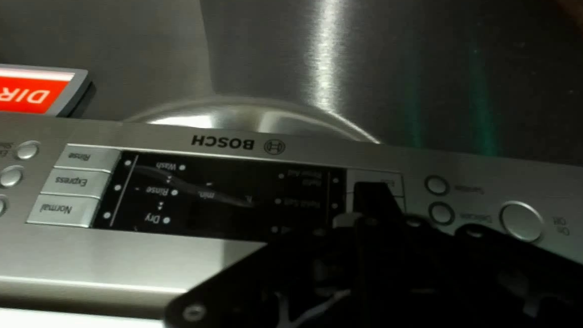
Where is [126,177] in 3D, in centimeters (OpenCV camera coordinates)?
(-8.3, 0.7, 18.9)

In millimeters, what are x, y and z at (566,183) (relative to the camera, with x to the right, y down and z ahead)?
(151, 11, 197)

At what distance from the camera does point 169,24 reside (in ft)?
1.066

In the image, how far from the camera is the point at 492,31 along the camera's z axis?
0.339 m

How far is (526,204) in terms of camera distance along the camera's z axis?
18.8cm

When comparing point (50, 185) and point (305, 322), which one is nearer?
point (305, 322)

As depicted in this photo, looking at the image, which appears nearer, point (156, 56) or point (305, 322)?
point (305, 322)

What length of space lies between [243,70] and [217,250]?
0.519 ft

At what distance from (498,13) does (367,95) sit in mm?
207

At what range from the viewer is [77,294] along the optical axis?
16.5 cm

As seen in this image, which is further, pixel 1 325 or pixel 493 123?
pixel 493 123

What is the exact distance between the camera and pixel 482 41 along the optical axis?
1.070ft

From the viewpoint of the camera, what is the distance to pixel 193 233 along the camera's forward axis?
0.174 metres

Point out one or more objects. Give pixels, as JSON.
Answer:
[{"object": "rectangular buttons", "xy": [375, 176]}]

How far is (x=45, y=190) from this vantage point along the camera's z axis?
0.184m

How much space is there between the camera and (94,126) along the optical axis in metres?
0.209

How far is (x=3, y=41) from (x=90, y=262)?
23.2 centimetres

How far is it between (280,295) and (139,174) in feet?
0.395
